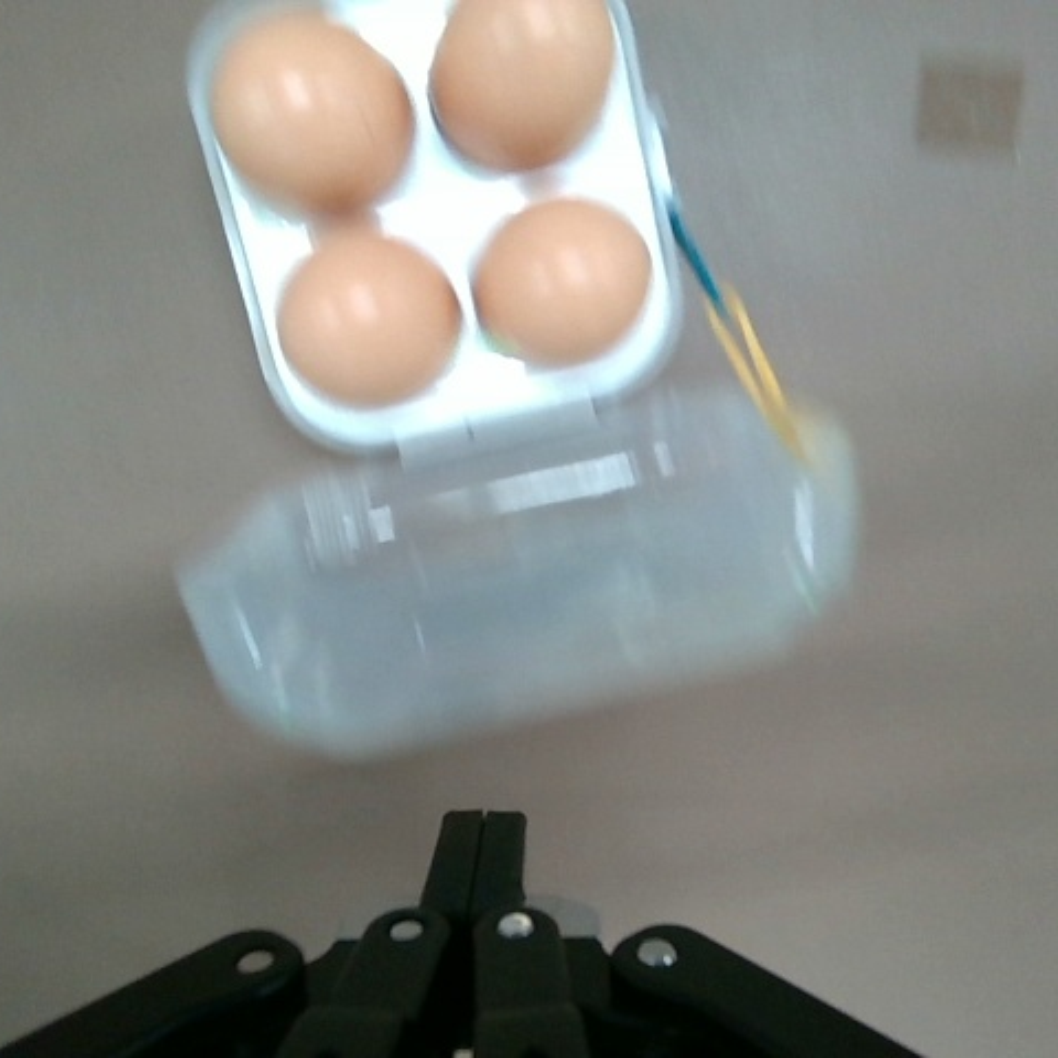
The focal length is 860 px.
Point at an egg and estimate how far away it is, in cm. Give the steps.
Location: (519, 82)
Endpoints: (430, 84), (607, 84)
Size in pixels = 607 - 430 = 177 px
Physical size ≈ 3.8 cm
Depth = focal length × physical size / size in pixels = 860 × 3.8 / 177 = 18.5 cm
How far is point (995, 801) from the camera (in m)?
0.27
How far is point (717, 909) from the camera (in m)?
0.27
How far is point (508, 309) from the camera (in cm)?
18.9
